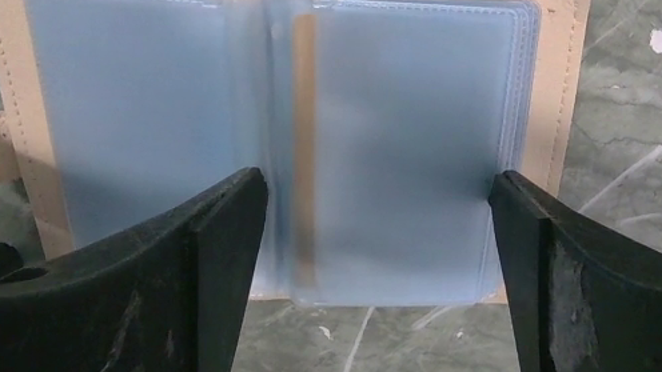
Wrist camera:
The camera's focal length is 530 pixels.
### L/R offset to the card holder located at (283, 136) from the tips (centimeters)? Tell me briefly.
3.0 centimetres left or so.

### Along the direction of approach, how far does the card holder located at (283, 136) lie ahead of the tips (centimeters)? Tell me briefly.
Looks like 0.9 centimetres.

